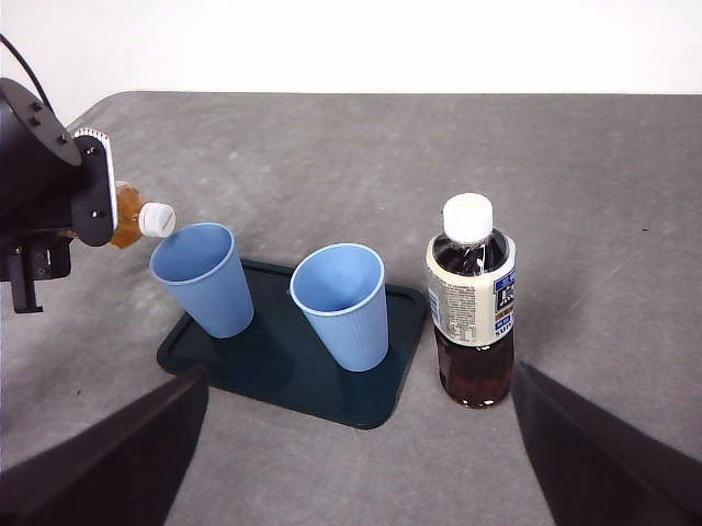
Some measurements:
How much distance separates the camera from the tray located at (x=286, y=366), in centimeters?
Around 49 cm
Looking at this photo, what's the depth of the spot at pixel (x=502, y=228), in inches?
Around 23 in
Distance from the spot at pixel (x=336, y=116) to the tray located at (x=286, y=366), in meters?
Around 0.46 m
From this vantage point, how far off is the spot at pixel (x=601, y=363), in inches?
Around 17 in
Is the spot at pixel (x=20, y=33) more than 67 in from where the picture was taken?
Nope
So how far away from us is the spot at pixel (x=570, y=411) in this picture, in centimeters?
Around 9 cm
